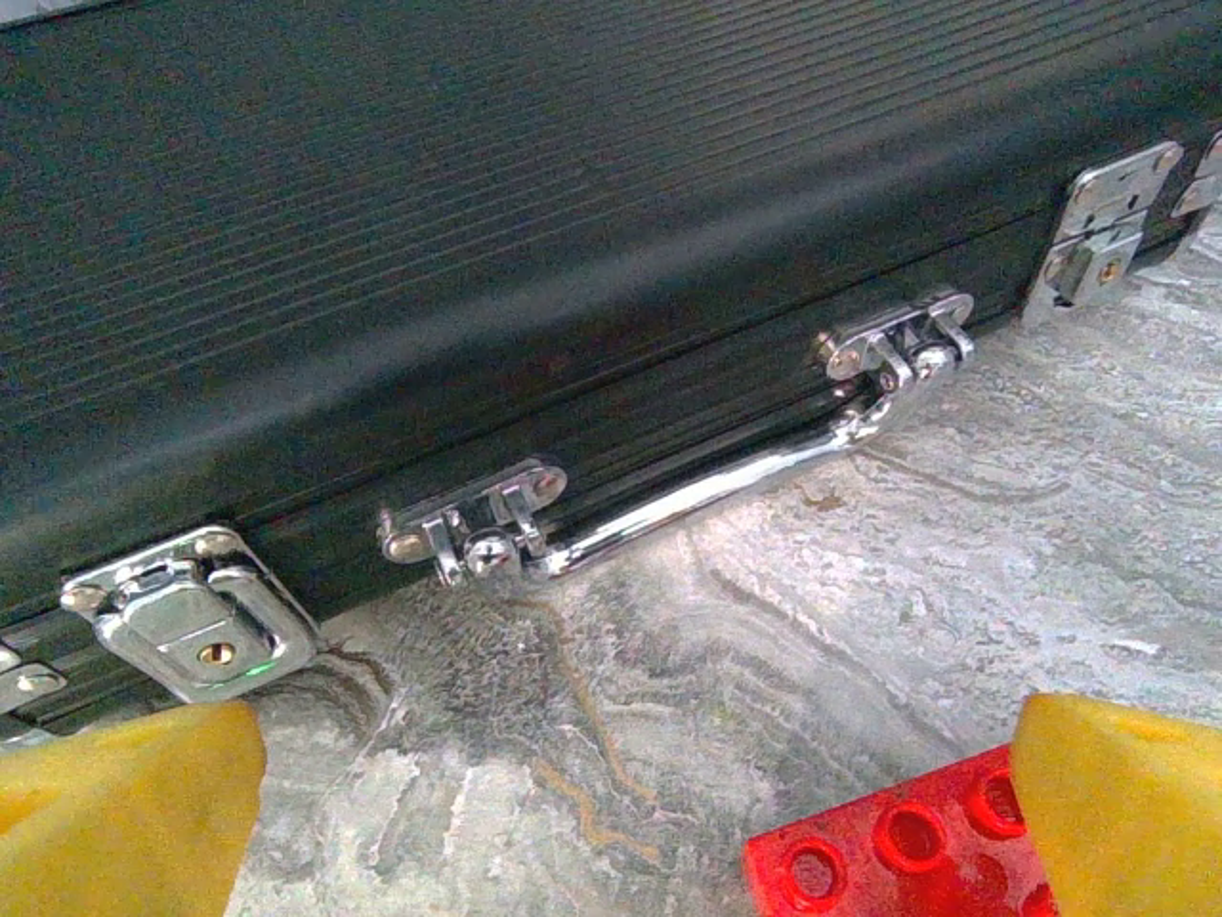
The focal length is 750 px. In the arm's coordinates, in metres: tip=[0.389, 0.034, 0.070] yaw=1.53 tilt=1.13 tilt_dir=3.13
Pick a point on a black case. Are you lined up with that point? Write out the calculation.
Black case: pixel (350, 256)
Going straight down, the gripper lands at: (649, 842)
Offset right in the picture ≈ -0.047 m
Offset up in the picture ≈ 0.076 m
Picture right, in the arm's axes = (cos(yaw), sin(yaw)) = (cos(1.53), sin(1.53)) = (0.041, 0.999)
Picture up, in the arm's axes = (-sin(yaw), cos(yaw)) = (-0.999, 0.041)
Move = offset right × picture right + offset up × picture up = -0.047 × (0.041, 0.999) + 0.076 × (-0.999, 0.041) = (-0.078, -0.044) m
Goal = tip + move = (0.389, 0.034) + (-0.078, -0.044) = (0.311, -0.010) m
Length of the move = √((-0.078)² + (-0.044)²) = 0.090 m
Lined up (within 0.02 m)? 0.090 ≥ 0.02, so no
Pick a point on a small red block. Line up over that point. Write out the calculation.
Small red block: pixel (936, 845)
Going straight down, the gripper lands at: (649, 842)
Offset right in the picture ≈ 0.043 m
Offset up in the picture ≈ -0.005 m
Picture right, in the arm's axes = (cos(yaw), sin(yaw)) = (cos(1.53), sin(1.53)) = (0.041, 0.999)
Picture up, in the arm's axes = (-sin(yaw), cos(yaw)) = (-0.999, 0.041)
Move = offset right × picture right + offset up × picture up = 0.043 × (0.041, 0.999) + (-0.005) × (-0.999, 0.041) = (0.007, 0.043) m
Goal = tip + move = (0.389, 0.034) + (0.007, 0.043) = (0.396, 0.077) m
Length of the move = √(0.007² + 0.043²) = 0.044 m
Lined up to begin with (within 0.02 m)? 0.044 ≥ 0.02, so no
